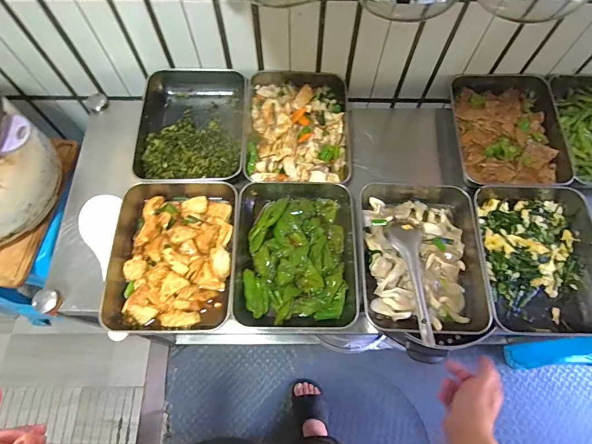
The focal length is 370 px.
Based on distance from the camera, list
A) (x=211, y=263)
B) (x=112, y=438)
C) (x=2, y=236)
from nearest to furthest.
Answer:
(x=211, y=263)
(x=2, y=236)
(x=112, y=438)

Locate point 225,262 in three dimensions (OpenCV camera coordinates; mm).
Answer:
(-117, 68, 619)

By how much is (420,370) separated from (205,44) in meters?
1.18

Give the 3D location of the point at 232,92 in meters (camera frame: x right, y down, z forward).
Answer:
(-0.133, -0.270, 0.776)

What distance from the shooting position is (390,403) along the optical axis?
1.28 m

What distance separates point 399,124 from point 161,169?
0.48 metres

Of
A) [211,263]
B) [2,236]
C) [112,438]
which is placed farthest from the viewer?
[112,438]

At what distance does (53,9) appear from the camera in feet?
2.09

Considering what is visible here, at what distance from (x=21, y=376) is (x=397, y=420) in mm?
1162

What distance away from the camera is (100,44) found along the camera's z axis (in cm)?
72.0

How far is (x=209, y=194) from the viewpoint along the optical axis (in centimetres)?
68.3

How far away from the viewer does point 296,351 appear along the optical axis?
131.4 cm

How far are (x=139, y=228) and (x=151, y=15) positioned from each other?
1.226 ft

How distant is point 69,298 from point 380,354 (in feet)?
3.43

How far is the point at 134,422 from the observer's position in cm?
101.7

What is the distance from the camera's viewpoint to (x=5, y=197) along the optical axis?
0.64 metres

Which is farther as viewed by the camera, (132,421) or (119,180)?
(132,421)

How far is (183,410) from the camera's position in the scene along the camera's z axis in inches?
48.64

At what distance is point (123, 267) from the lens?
0.61 meters

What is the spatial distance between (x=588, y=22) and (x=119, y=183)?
2.844ft

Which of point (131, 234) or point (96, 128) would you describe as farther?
point (96, 128)

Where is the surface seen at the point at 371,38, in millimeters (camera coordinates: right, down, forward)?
(128, -312, 632)

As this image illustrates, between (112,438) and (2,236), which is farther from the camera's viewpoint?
(112,438)
